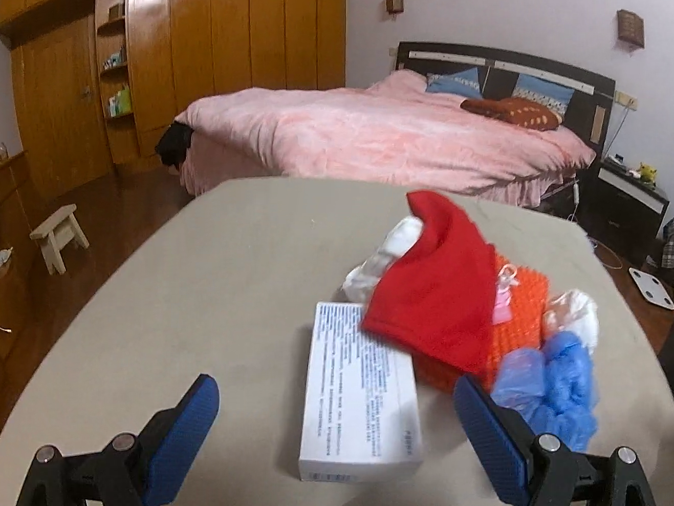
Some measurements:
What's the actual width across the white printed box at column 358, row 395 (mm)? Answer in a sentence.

In reality, the white printed box at column 358, row 395 is 55 millimeters wide.

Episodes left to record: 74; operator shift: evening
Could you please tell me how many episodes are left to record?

74 episodes

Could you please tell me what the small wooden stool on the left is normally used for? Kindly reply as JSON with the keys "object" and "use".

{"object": "small wooden stool", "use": "sitting on"}

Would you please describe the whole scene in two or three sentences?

A gripper with two blue-padded fingers is positioned over a pale table holding a white box with printed text, a red cloth, something orange and textured, and crumpled blue and white plastic. Behind the table is a large bed with pink bedding, blue pillows and a dark headboard. Wooden cabinets, a small stool and a dark nightstand stand around the room.

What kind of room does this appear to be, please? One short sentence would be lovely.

It appears to be a bedroom.

